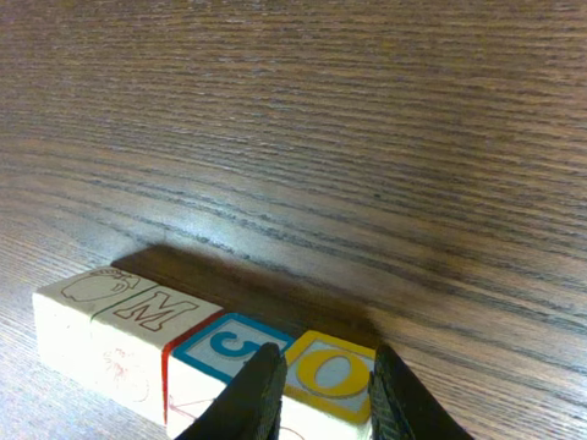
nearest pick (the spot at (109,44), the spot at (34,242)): the spot at (109,44)
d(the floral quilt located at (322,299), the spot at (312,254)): floral quilt not visible
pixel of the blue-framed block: (228,347)
